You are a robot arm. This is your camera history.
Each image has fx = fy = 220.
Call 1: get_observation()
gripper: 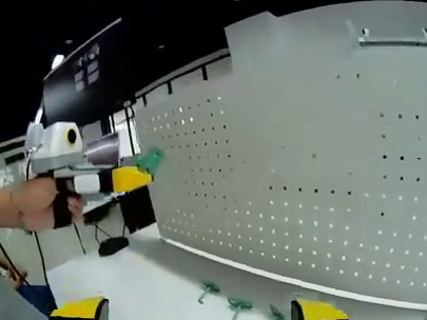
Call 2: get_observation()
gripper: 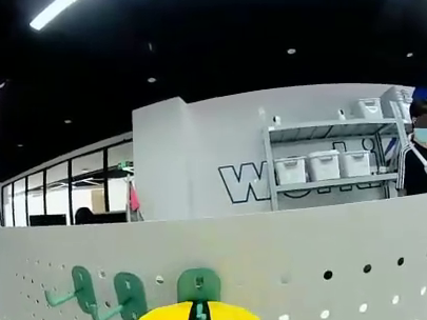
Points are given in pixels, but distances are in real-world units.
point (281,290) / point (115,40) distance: 2509 mm
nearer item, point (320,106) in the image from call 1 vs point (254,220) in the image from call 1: Point (320,106) in the image from call 1
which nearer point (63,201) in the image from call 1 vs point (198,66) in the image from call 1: Point (63,201) in the image from call 1
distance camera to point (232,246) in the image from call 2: 118 mm
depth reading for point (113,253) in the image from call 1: 554 mm
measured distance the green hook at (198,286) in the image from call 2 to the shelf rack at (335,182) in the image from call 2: 2060 mm
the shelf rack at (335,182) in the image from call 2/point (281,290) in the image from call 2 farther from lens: The shelf rack at (335,182) in the image from call 2
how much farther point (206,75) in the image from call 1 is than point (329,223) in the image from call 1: 3663 mm
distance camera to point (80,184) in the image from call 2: 3771 mm
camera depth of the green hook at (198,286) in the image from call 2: 111 mm
